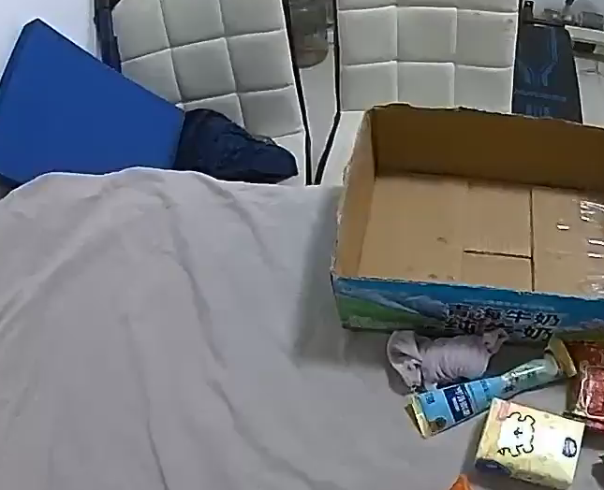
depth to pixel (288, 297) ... 0.618 metres
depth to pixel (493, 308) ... 0.485 metres
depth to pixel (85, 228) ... 0.711 metres
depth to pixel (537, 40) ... 1.830 metres
